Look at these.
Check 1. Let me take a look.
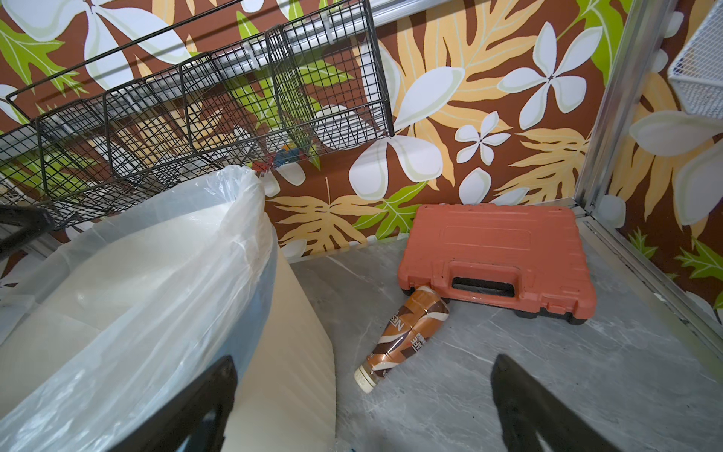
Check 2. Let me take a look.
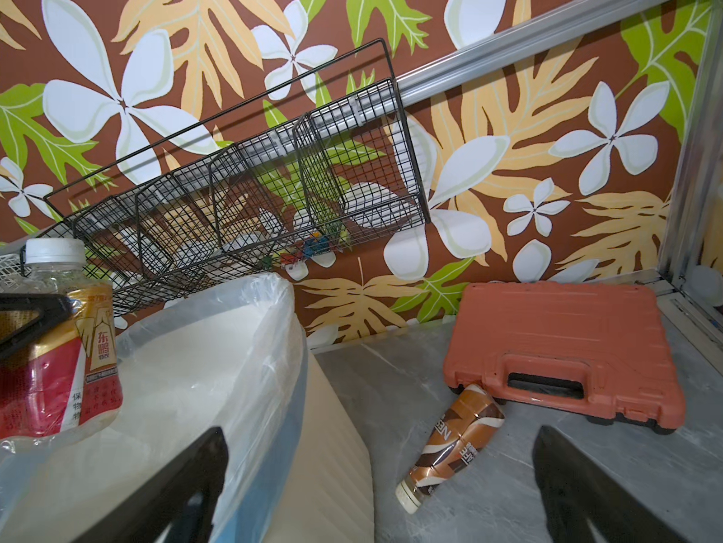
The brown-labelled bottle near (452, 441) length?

16.7 cm

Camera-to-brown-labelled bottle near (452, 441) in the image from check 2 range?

37.2 cm

